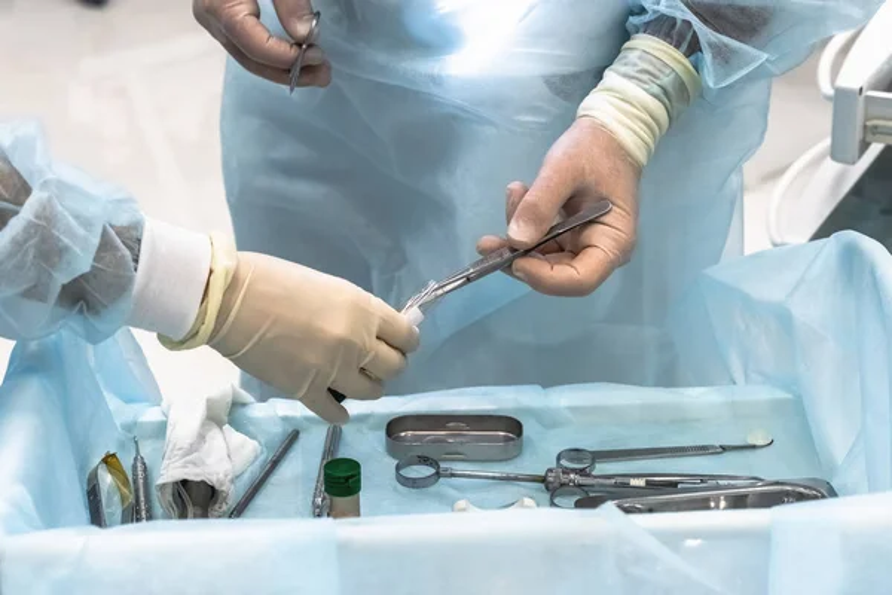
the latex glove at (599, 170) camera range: 115.2cm
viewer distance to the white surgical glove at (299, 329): 102.8cm
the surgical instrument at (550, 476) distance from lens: 106.1cm
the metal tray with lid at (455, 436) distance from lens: 111.3cm
